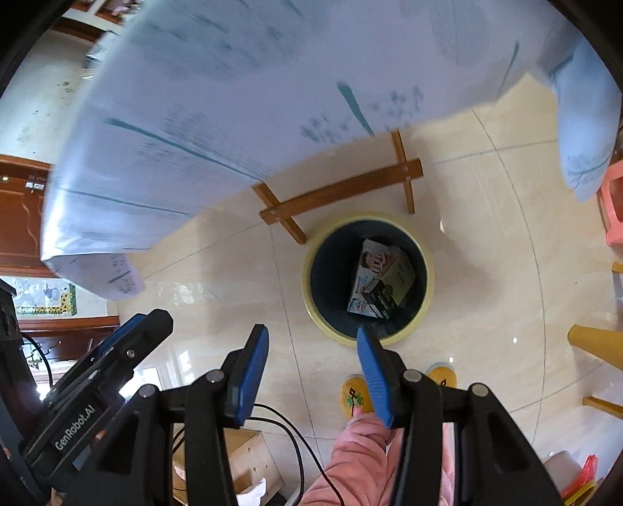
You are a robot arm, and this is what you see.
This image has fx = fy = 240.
Query: Guess how far the boxes at (379, 278) is from the lens. (in millimetres) Number only.
Result: 527
Query: Work out which of the spot at pixel (239, 257) and the spot at pixel (396, 137) is closer to the camera.
Result: spot at pixel (396, 137)
Query: Of the spot at pixel (421, 115) and the spot at pixel (210, 213), which is a longer way from the camera?
Result: spot at pixel (210, 213)
Query: Which is farther from the spot the photo was taken from, the spot at pixel (472, 255) or the spot at pixel (316, 89)?
Result: spot at pixel (472, 255)
Query: the depth at the spot at pixel (247, 146)? (in millimetres) Number only.
Result: 139
Query: Distance between the boxes at (379, 278) and the spot at pixel (421, 115) please
(in millimetres) Number only.
Result: 427
